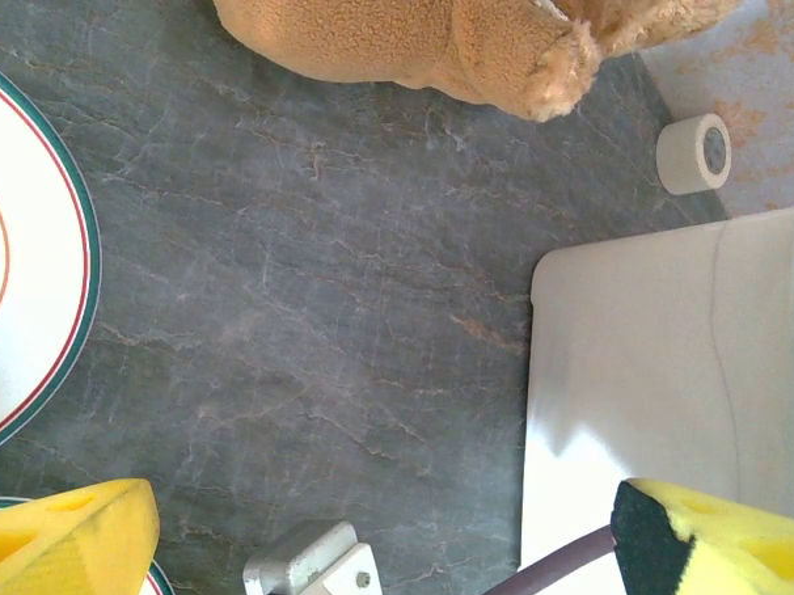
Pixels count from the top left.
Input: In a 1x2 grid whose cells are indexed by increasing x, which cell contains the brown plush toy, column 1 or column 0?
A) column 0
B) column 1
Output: B
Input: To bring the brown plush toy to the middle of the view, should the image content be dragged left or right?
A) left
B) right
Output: A
